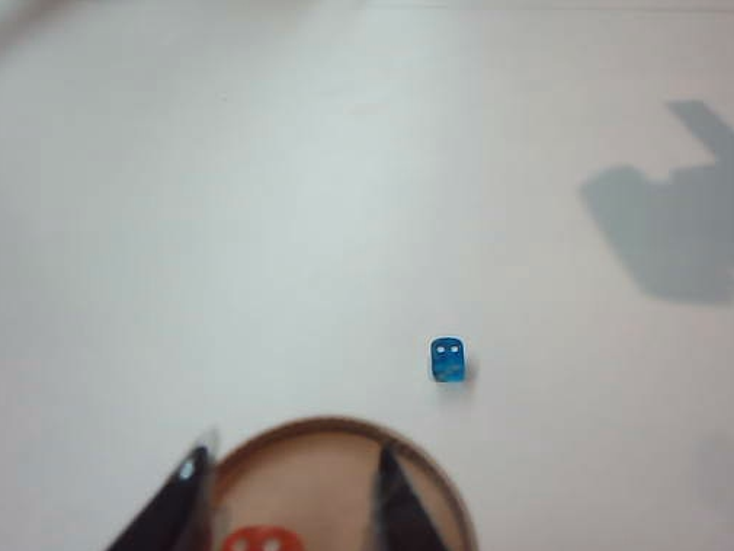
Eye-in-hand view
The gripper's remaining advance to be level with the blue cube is 11.6 centimetres.
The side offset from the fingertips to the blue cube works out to 4.1 centimetres right.
